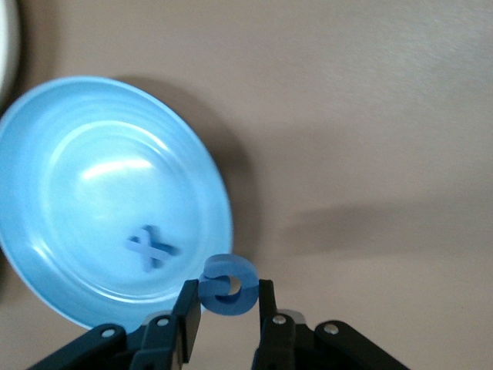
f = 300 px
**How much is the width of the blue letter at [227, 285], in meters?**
Best guess: 0.029 m.

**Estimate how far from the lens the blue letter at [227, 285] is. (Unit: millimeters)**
I'd estimate 146 mm.

